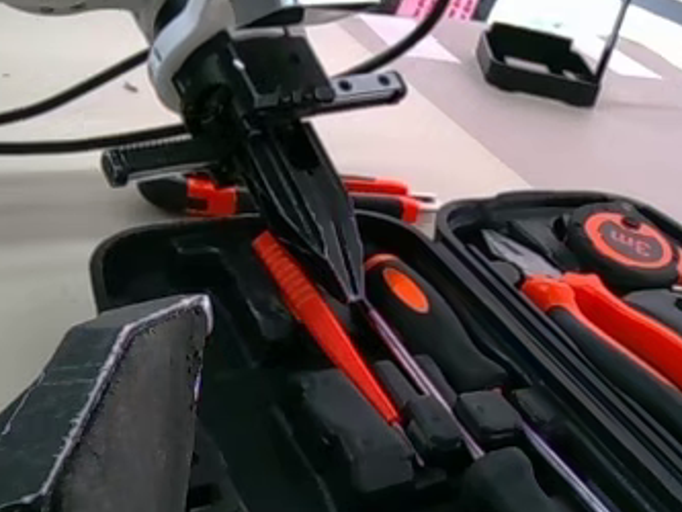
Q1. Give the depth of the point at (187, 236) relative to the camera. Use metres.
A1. 0.318

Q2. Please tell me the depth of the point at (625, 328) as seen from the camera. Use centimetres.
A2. 32.0

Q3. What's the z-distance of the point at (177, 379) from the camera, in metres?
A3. 0.091

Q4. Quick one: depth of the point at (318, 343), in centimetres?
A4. 29.2

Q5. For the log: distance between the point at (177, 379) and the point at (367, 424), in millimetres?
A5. 163

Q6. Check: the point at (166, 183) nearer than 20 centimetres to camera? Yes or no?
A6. No

